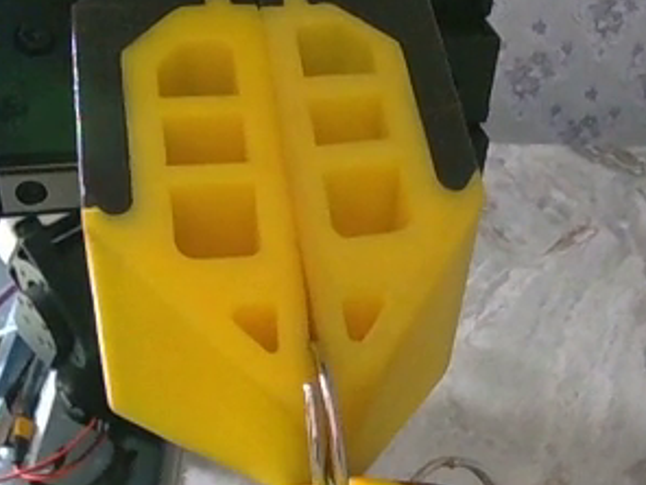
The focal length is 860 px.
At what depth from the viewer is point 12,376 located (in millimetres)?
538

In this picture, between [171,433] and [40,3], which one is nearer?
[171,433]

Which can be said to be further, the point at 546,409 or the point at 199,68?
the point at 546,409

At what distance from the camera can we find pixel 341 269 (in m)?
0.101

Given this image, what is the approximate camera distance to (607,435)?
50.9 cm

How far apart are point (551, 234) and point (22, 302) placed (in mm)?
381

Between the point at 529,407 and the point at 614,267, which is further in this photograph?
the point at 614,267

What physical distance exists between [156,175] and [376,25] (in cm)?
4.1

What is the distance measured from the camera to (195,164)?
0.364 ft

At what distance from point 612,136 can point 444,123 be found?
0.714 meters

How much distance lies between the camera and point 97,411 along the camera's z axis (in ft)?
1.595

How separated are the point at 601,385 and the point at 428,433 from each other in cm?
11.6

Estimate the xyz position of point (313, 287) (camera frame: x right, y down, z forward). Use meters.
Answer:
(-0.001, 0.005, 0.100)

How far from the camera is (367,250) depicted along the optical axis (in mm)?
102

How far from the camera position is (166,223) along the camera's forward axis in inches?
3.96

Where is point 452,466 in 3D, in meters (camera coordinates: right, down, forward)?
(0.075, 0.128, 0.494)

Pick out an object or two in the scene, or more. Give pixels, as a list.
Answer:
- keyring (324, 438)

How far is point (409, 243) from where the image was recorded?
10.4 centimetres
